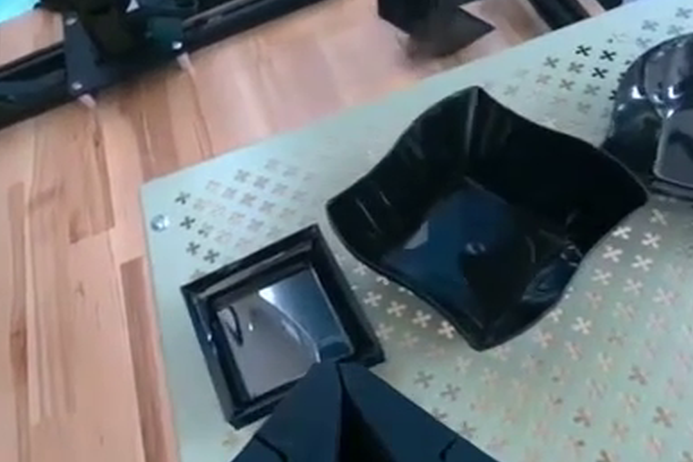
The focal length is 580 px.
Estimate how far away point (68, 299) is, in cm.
48.2
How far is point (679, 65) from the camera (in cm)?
23.3
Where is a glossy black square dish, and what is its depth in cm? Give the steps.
Position in the image: (274, 312)
Endpoints: (206, 358), (350, 291)
Span in pixels = √((350 − 206)² + (358 − 291)²) = 159 px
Physical span ≈ 6.2 cm
Distance = focal length × physical span / span in pixels = 580 × 6.2 / 159 = 22.6 cm
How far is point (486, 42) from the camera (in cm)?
49.7
